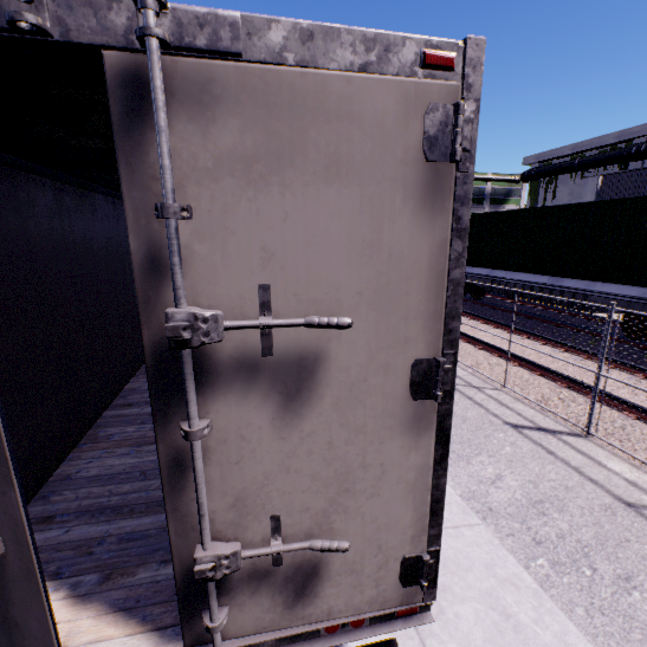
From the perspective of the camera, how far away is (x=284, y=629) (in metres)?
1.93

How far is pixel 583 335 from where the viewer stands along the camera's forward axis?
11616 mm

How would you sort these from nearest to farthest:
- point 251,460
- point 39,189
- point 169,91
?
point 169,91 < point 251,460 < point 39,189

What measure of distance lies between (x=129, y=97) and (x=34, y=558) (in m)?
1.41

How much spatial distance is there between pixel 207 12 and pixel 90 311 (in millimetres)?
3894

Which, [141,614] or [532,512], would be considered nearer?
[141,614]

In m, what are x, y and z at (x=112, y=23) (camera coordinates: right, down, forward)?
(-0.66, -0.95, 1.28)

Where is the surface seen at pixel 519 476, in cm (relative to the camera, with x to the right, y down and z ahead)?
(284, 221, 523)

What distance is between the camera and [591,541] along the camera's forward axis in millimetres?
4050

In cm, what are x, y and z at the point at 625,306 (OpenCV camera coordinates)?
(857, -45, 1038)

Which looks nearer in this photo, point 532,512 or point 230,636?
point 230,636

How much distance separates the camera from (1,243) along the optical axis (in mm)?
2925

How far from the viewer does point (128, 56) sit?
52.1 inches

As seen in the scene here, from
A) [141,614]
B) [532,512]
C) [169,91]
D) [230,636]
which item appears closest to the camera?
[169,91]

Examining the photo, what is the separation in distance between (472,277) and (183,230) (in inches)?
695

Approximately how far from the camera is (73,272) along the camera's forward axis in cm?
405

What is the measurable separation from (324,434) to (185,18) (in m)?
1.63

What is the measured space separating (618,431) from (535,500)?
2339mm

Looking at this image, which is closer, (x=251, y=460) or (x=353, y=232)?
(x=353, y=232)

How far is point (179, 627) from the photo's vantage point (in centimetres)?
197

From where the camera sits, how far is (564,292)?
12372 millimetres

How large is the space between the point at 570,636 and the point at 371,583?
210 centimetres

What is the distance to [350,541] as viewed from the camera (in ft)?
6.17
